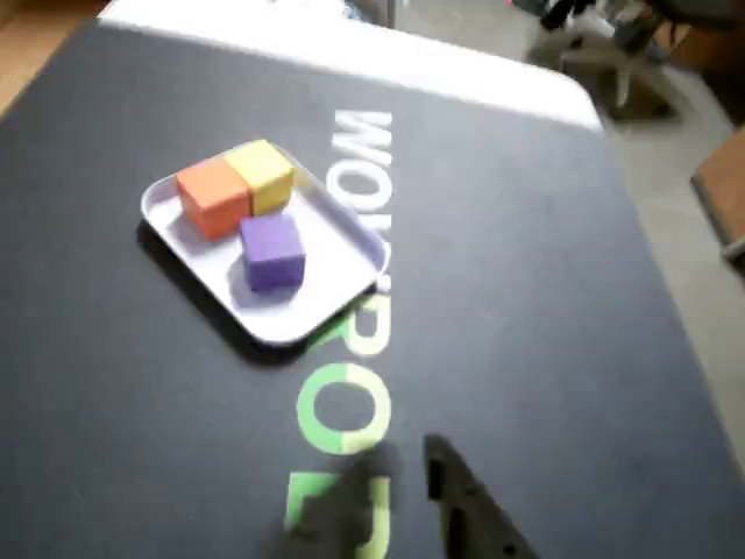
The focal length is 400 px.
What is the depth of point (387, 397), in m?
0.155
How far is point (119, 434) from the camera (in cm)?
13.0
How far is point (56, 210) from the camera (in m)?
0.161
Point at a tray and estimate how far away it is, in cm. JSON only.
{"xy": [345, 253], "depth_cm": 18.4}
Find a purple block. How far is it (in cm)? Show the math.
Position in the image: (270, 238)
Edges: (268, 216), (278, 286)
Apparent size = √((278 - 268)² + (286 - 216)²) = 71 px
Physical size ≈ 2.8 cm
Distance = focal length × physical size / apparent size = 400 × 2.8 / 71 = 15.8 cm
